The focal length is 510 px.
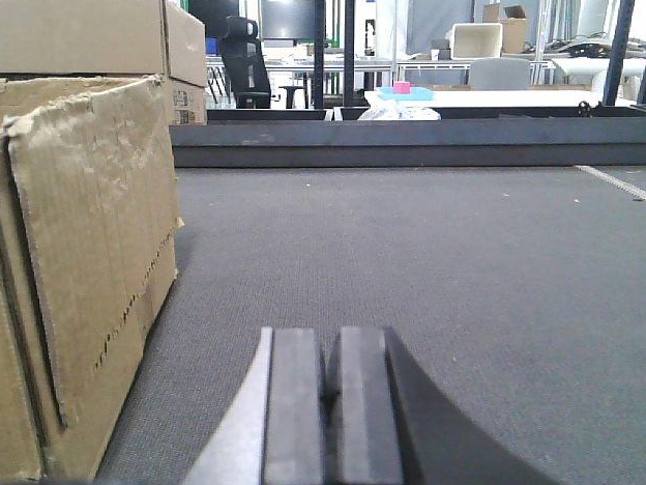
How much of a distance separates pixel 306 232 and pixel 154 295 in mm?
245

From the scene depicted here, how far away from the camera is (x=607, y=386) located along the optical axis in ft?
1.20

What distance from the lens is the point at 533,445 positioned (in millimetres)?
322

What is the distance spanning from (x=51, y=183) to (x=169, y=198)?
25.6cm

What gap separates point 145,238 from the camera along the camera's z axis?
0.39 meters

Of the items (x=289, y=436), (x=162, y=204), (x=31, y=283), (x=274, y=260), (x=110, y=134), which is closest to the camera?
(x=289, y=436)

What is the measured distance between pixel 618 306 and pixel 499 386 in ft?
0.59

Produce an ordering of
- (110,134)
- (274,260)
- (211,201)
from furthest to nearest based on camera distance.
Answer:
(211,201), (274,260), (110,134)

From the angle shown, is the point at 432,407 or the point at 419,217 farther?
the point at 419,217

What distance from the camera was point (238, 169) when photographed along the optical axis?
3.204 ft

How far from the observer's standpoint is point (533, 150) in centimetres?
93.7

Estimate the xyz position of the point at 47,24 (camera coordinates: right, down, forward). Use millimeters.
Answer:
(-461, -365, 850)

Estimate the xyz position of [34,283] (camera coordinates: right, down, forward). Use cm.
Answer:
(-12.2, 1.7, 21.9)

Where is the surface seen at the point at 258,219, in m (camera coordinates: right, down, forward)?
(-0.088, -0.032, 0.694)

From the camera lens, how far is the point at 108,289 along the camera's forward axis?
0.31m

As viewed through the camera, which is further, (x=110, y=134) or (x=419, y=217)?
(x=419, y=217)

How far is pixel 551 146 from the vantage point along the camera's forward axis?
0.95 meters

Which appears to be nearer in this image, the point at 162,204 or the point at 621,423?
the point at 621,423

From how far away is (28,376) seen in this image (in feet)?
0.74

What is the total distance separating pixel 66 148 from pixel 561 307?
421mm

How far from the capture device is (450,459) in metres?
0.07

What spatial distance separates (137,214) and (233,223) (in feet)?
1.02

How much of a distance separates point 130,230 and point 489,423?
27.8 centimetres
